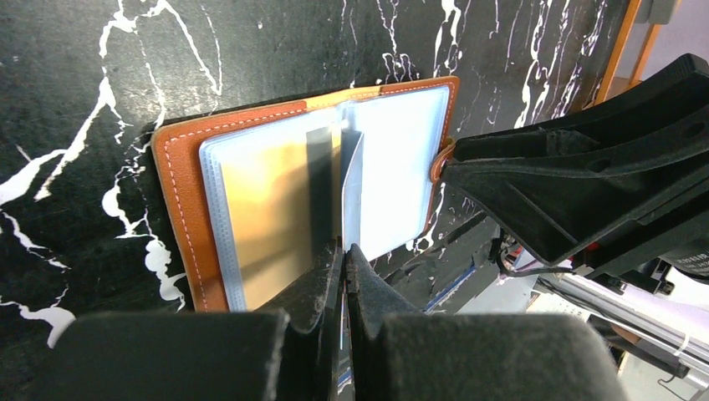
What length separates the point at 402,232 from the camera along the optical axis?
23.2 cm

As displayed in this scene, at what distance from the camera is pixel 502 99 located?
27.8 centimetres

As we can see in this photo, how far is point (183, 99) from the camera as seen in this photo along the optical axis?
11.2 cm

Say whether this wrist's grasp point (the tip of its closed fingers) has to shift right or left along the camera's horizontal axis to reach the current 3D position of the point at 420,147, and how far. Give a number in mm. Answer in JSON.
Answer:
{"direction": "right", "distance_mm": 44}

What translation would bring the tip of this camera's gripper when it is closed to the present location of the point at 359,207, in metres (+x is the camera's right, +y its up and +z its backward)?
(0.009, 0.016, -0.038)

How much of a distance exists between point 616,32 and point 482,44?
1.124ft

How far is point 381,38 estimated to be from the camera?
0.162 m

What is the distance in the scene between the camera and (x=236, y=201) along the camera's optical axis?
0.135m

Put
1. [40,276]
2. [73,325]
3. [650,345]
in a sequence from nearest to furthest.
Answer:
[73,325], [40,276], [650,345]

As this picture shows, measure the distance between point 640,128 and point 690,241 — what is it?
5.9cm

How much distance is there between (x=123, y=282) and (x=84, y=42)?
75 millimetres

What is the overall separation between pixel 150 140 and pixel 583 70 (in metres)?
0.458

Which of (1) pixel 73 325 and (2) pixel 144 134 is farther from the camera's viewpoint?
(2) pixel 144 134

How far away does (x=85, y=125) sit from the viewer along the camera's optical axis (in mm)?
96

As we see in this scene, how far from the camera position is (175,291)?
0.449 ft

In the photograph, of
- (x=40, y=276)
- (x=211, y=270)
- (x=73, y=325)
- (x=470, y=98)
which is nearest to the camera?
(x=73, y=325)

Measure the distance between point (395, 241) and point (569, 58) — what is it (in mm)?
285

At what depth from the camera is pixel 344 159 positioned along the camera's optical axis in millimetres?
168

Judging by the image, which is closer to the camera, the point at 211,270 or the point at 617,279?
the point at 211,270

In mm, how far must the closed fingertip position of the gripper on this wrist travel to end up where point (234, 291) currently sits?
49

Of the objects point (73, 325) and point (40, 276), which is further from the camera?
point (40, 276)

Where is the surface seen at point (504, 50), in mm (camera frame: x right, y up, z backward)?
(110, 107, -251)

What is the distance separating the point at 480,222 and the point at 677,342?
565mm

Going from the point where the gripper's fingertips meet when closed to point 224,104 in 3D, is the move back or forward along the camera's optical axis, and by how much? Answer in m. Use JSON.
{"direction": "back", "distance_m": 0.028}

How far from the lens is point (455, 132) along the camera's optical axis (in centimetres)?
24.5

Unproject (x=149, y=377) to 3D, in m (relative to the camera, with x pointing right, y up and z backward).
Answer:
(-0.017, -0.015, -0.030)

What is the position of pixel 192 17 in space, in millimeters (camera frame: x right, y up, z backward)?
(-45, 54, -104)
